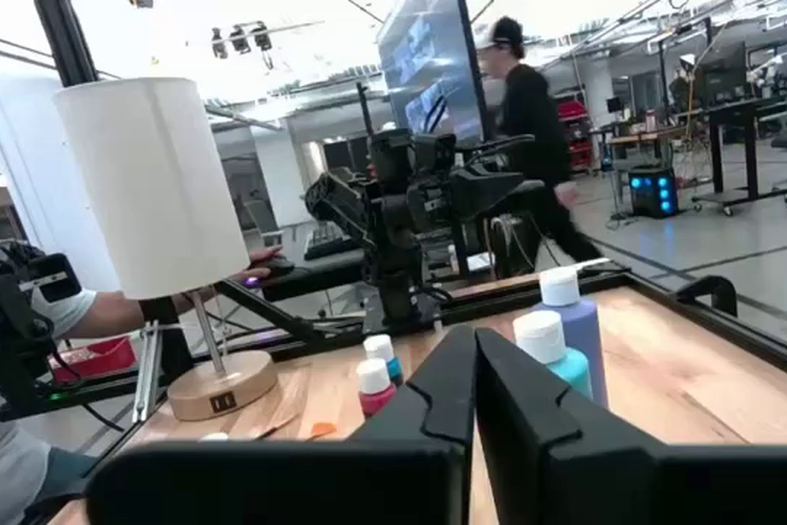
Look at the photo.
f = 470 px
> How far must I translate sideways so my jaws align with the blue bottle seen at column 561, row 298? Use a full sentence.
The side-to-side move that centers the gripper on the blue bottle seen at column 561, row 298 is 0.084 metres right.
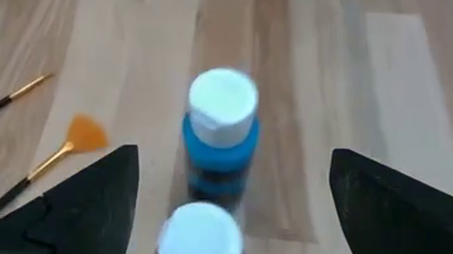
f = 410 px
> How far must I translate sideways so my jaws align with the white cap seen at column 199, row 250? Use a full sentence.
The side-to-side move that centers the gripper on the white cap seen at column 199, row 250 is 0.010 metres left.
